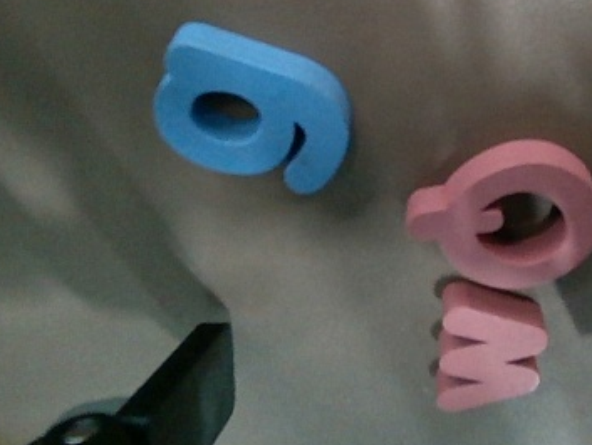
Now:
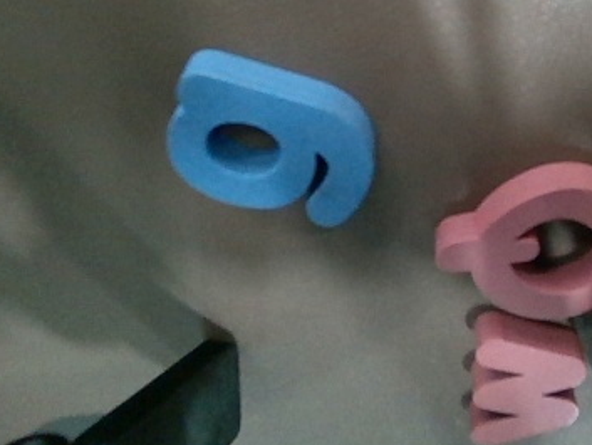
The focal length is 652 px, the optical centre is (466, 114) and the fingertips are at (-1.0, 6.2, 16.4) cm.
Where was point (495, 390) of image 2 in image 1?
[460, 356]
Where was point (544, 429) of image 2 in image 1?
[506, 396]
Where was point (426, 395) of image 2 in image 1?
[396, 361]
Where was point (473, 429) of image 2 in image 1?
[439, 394]
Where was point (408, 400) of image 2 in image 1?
[378, 366]
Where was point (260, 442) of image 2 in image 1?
[243, 405]
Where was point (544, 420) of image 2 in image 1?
[506, 387]
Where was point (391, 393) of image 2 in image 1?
[363, 359]
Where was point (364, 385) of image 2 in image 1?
[338, 350]
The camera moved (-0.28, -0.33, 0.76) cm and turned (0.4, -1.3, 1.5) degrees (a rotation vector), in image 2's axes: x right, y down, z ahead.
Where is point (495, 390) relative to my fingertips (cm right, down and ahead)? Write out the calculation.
In image 1: (460, 356)
Lens distortion: small
With the camera's turn undone = (460, 356) rotated by (-0.4, 1.3, -1.5) degrees = (481, 361)
Shift in y = 361 - 390 = -29 px
Pixels from centre = 361 - 114 = 247 px
Depth = (focal length * move down - pixels from centre * move ahead) / shift = (652 * (-0.33) - 247 * 0.76) / (-29) = (-215.16 - 187.72) / (-29) = -402.88 / (-29) = 13.9 cm
Right of the camera = (x - centre x) * depth / focal length = (495 - 466) * 13.9 / 652 = 0.6 cm
Down from the camera = (y - centre y) * depth / focal length = (390 - 114) * 13.9 / 652 = 5.9 cm
From the fingertips = (right, down, depth) - fingertips = (0.6, 5.9, 13.9) - (-1.0, 6.2, 16.4) = (1.6, -0.3, -2.5) cm
Between the fingers? yes
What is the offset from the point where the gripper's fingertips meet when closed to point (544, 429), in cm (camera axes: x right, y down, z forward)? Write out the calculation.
In image 1: (506, 396)
Lens distortion: small
With the camera's turn undone = (506, 396) rotated by (-0.4, 1.3, -1.5) degrees = (528, 401)
Shift in y = 401 - 429 = -28 px
Pixels from centre = 401 - 114 = 287 px
Depth = (focal length * move down - pixels from centre * move ahead) / shift = (652 * (-0.33) - 287 * 0.76) / (-28) = (-215.16 - 218.12) / (-28) = -433.28 / (-28) = 15.5 cm
Right of the camera = (x - centre x) * depth / focal length = (544 - 466) * 15.5 / 652 = 1.9 cm
Down from the camera = (y - centre y) * depth / focal length = (429 - 114) * 15.5 / 652 = 7.5 cm
From the fingertips = (right, down, depth) - fingertips = (1.9, 7.5, 15.5) - (-1.0, 6.2, 16.4) = (2.9, 1.3, -0.9) cm
Between the fingers? maybe
